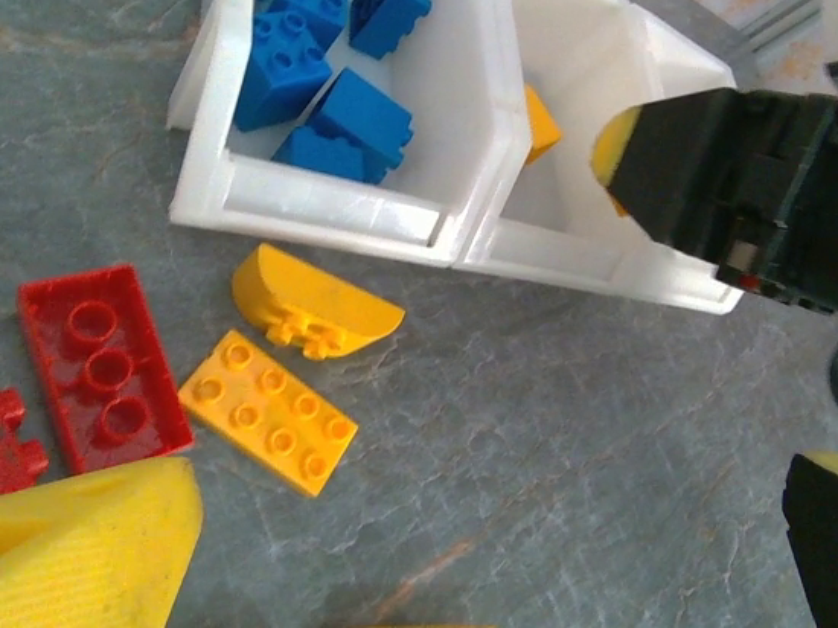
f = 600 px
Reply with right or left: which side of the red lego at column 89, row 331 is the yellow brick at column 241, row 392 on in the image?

Right.

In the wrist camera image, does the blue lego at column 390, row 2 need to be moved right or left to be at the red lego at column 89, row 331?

Left.

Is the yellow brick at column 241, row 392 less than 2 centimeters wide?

No.

